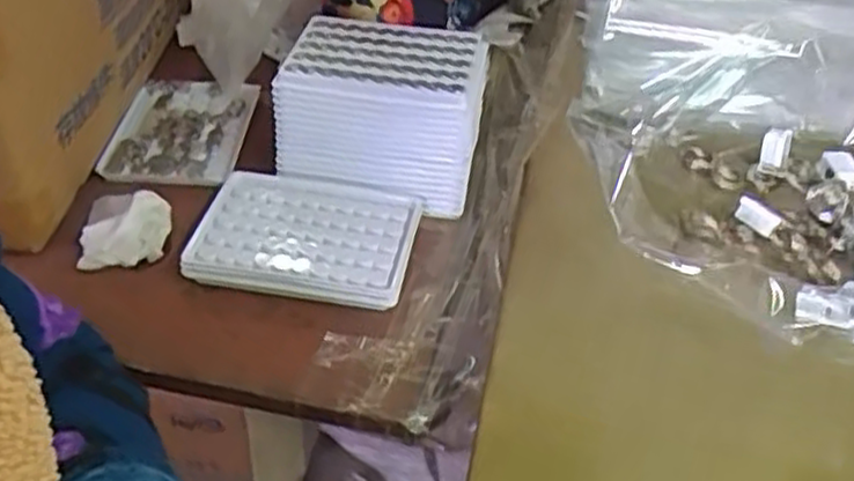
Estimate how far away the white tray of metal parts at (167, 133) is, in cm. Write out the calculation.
Opposite edges: (95, 171), (260, 86)
Real size ≈ 13.5 cm
Size in the image = √((260 − 95)² + (171 − 86)²) = 186 px
Focal length ≈ 850 px
Depth = focal length × real size / size in the image = 850 × 13.5 / 186 = 61.7 cm
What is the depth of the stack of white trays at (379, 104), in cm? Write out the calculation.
Opposite edges: (273, 115), (481, 115)
Real size ≈ 14.0 cm
Size in the image = 481 − 273 = 208 px
Depth = focal length × real size / size in the image = 850 × 14.0 / 208 = 57.2 cm
